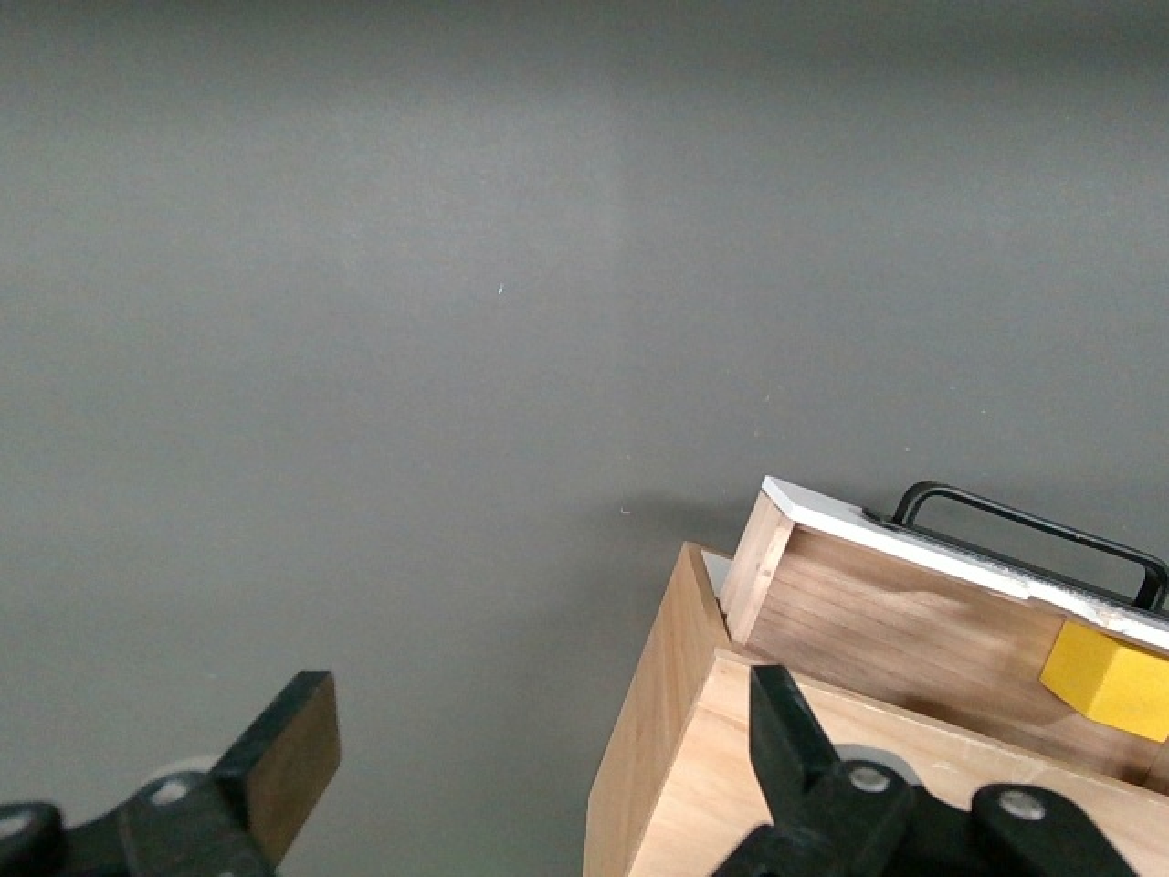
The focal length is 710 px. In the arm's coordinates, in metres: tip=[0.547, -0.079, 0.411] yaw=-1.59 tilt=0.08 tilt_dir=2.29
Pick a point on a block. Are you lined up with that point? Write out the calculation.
Block: at (1104, 680)
Where the gripper would land: (609, 449)
Offset right in the image ~ 0.304 m
Offset up in the image ~ -0.124 m
Image right, in the arm's axes = (cos(yaw), sin(yaw)) = (cos(-1.59), sin(-1.59)) = (-0.019, -1.000)
Image up, in the arm's axes = (-sin(yaw), cos(yaw)) = (1.000, -0.019)
Move = offset right * image right + offset up * image up = 0.304 * (-0.019, -1.000) + (-0.124) * (1.000, -0.019) = (-0.130, -0.302) m
New position = tip + move = (0.547, -0.079) + (-0.130, -0.302) = (0.417, -0.381) m
Distance to move = sqrt((-0.130)**2 + (-0.302)**2) = 0.329 m
Lined up (within 0.02 m)? 0.329 >= 0.02, so no
